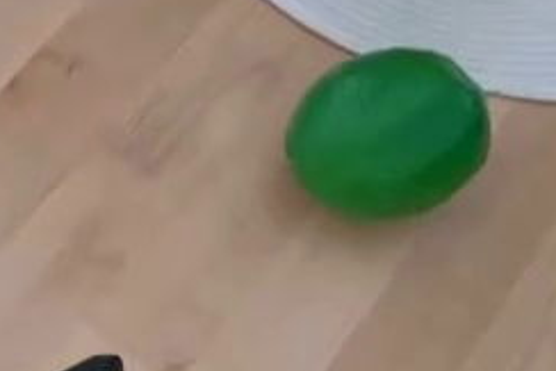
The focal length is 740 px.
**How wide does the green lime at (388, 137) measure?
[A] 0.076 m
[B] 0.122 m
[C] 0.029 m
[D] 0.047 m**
[A]

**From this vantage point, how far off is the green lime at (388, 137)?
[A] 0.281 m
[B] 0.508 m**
[A]

